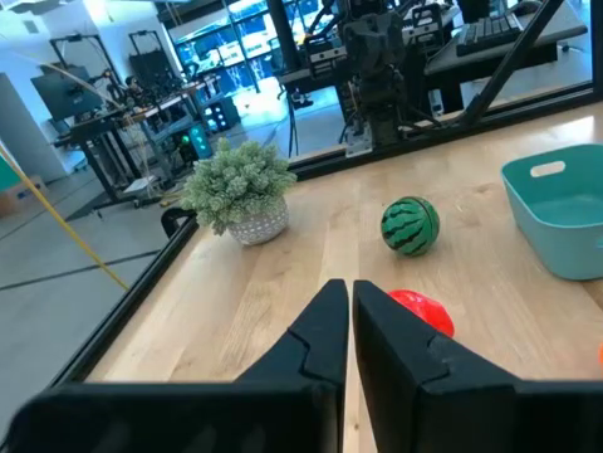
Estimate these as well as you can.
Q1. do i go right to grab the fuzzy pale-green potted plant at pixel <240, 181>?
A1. no

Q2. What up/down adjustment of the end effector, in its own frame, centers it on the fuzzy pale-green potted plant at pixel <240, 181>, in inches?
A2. down: 2.5 in

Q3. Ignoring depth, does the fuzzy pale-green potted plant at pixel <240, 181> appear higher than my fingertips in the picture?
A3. yes

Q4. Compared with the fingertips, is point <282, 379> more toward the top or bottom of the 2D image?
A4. bottom

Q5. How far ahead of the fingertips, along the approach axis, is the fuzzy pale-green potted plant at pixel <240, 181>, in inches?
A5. approx. 16.1 in

